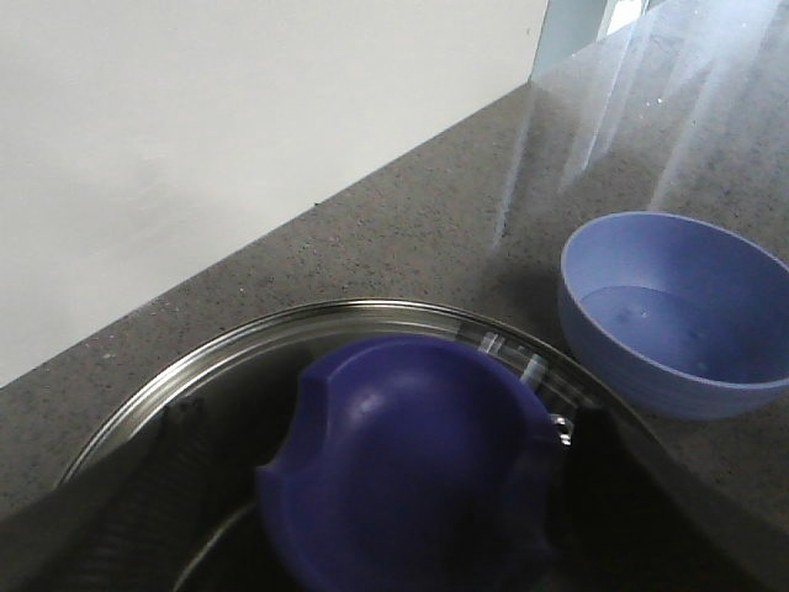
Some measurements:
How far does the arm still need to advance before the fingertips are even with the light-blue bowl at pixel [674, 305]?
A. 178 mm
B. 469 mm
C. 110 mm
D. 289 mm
D
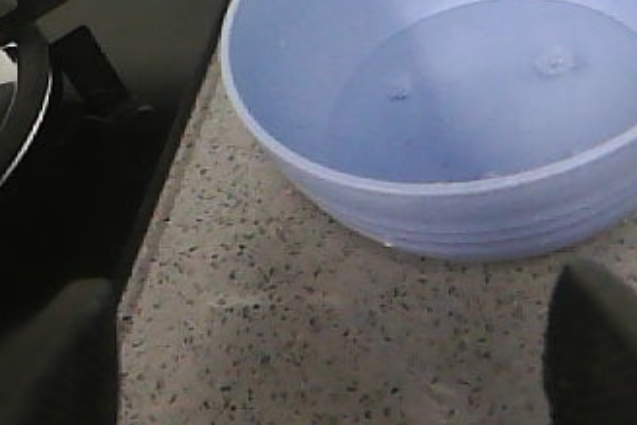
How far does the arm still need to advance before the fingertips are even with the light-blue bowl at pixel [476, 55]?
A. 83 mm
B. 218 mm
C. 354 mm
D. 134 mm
B
